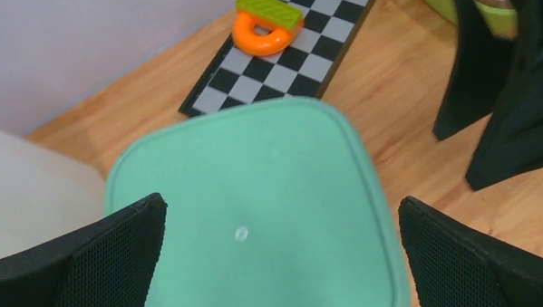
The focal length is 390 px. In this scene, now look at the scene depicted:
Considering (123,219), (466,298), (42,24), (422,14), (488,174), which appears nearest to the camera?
(466,298)

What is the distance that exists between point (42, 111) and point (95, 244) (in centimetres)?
58.0

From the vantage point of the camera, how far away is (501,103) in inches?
8.61

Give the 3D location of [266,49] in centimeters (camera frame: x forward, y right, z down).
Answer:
(54.3, -0.6, -14.4)

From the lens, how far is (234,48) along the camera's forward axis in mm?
564

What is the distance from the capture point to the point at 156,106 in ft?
1.93

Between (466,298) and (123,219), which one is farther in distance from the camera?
(123,219)

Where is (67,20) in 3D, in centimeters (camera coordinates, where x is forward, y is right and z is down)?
(50.2, -26.0, -17.0)

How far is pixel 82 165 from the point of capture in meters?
0.53

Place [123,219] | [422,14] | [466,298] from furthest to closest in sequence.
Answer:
[422,14] → [123,219] → [466,298]

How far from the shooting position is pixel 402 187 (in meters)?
0.49

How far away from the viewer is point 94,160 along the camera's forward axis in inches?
22.26

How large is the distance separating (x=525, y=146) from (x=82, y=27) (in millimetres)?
524

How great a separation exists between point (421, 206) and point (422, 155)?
1.327 feet

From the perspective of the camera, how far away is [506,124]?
21.8 cm

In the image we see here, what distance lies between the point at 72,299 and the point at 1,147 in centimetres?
35.4

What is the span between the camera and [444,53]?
1.832ft

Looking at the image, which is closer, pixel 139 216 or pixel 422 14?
pixel 139 216

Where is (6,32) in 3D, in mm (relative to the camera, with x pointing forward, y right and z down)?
(472, -317, -145)

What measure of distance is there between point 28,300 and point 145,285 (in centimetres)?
6.0

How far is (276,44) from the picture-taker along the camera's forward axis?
54.1 cm

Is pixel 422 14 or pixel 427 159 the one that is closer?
pixel 427 159

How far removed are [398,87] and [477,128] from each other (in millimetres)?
118
